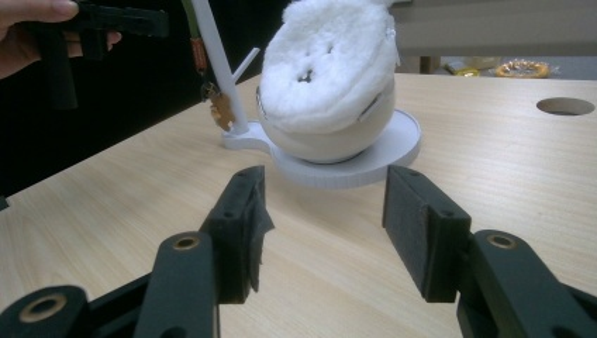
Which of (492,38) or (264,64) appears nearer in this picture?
(264,64)

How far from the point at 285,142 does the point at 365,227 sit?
4.03 inches

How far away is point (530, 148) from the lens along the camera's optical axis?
289mm

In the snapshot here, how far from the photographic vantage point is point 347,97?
0.213 m

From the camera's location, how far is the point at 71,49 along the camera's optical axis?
0.328m

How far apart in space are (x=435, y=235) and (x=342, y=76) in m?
0.168

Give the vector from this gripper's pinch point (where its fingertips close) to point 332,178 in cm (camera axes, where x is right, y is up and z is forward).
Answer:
(2.4, -0.2, 17.8)

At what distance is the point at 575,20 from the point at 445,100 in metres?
1.269

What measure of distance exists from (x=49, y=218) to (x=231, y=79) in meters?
0.266

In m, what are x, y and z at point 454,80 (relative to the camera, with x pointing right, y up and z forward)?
(0.235, 0.132, 0.458)

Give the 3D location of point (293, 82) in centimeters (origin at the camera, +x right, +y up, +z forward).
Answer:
(-0.4, 7.4, 26.4)

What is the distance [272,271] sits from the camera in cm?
22.7

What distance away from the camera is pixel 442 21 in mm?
1474

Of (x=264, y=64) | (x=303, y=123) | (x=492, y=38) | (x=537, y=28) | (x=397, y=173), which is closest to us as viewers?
(x=397, y=173)

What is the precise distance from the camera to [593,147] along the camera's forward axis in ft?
0.894

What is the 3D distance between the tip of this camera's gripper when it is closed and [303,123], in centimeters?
12.8

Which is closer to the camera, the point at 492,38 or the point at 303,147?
the point at 303,147

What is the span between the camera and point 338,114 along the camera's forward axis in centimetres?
21.6

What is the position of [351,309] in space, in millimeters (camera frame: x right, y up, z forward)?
(33, -88, 190)

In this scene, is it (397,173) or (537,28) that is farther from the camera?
(537,28)

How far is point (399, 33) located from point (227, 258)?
1.827 m

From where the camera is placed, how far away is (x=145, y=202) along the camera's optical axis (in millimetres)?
340

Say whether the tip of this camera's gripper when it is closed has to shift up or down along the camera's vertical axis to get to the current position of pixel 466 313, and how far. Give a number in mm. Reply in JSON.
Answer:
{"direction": "down", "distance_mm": 26}

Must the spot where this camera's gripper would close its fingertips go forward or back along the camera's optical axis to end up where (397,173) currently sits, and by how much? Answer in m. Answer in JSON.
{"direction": "back", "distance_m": 0.018}

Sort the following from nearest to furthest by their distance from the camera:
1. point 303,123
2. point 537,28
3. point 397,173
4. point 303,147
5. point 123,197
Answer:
point 397,173 → point 303,123 → point 303,147 → point 123,197 → point 537,28

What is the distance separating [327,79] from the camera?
0.761ft

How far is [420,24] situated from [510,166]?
1534 mm
